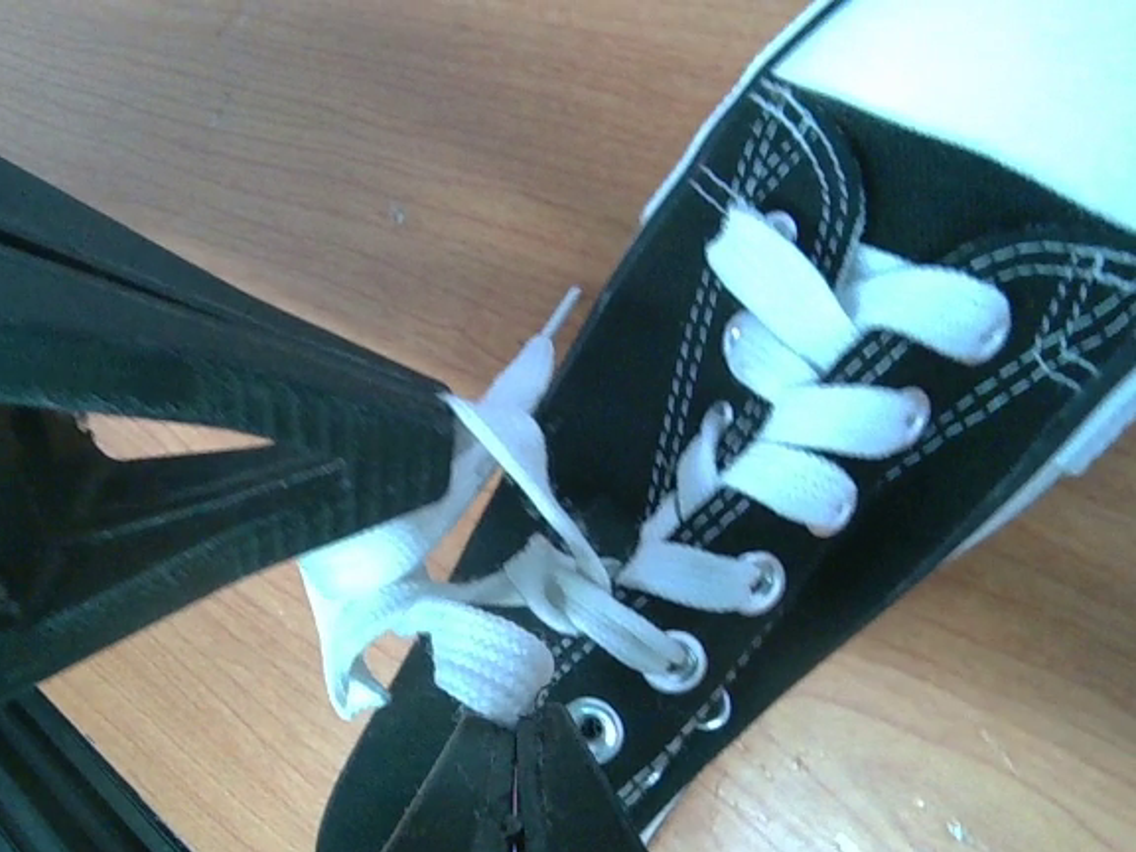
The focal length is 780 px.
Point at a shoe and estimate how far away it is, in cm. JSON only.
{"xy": [856, 340], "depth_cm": 11.4}
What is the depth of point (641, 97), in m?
0.185
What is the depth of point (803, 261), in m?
0.117
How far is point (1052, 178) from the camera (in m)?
0.107
